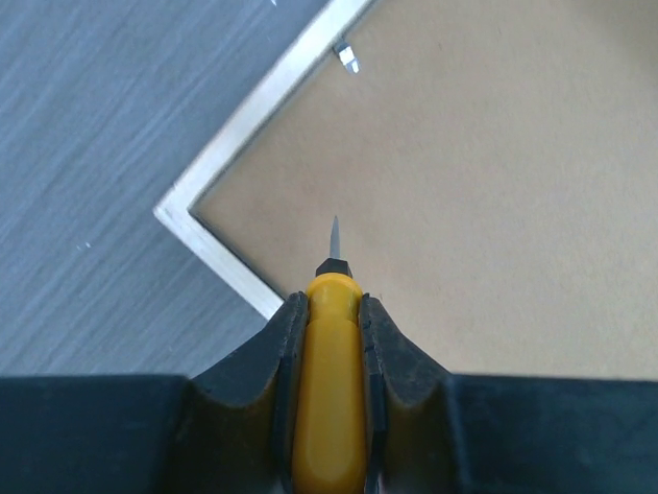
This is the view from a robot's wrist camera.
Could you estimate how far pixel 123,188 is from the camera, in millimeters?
Pixel 123,188 sits about 277mm away.
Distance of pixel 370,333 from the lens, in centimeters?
I'd say 10cm.
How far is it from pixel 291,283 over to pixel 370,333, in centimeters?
Around 17cm.
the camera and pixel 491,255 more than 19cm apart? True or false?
True.
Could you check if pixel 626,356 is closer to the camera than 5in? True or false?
False.
